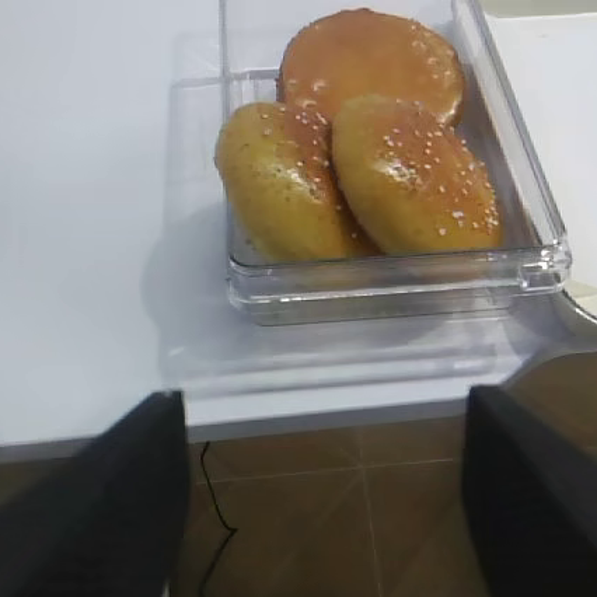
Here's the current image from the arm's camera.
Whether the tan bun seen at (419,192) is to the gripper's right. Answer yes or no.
Yes.

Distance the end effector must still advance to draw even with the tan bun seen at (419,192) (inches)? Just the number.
6.1

